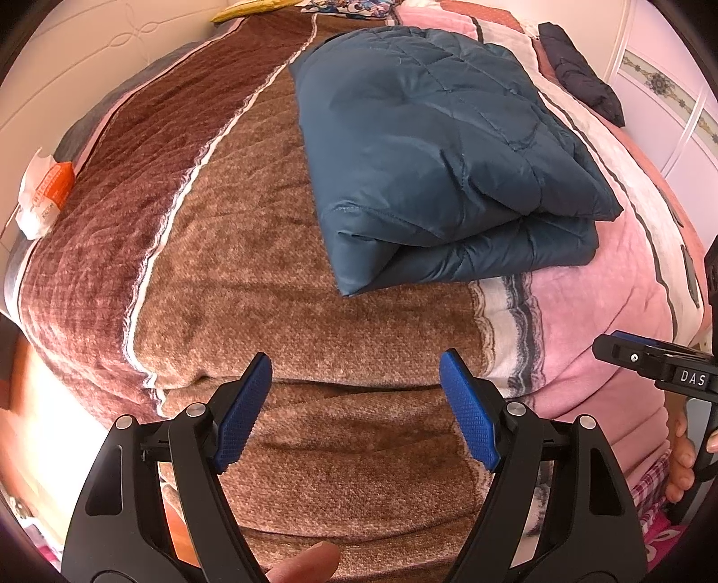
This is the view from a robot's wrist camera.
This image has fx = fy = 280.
> Need depth of the surface at x=406, y=262 from the camera.
(A) 12 cm
(B) 18 cm
(B) 18 cm
> How far is the surface at x=406, y=262 from the surface at x=226, y=369?
(A) 4 cm
(B) 15 cm
(C) 9 cm
(D) 6 cm
(B) 15 cm
> Could you estimate how far the surface at x=364, y=233 is from the camera?
(A) 7 cm
(B) 15 cm
(B) 15 cm
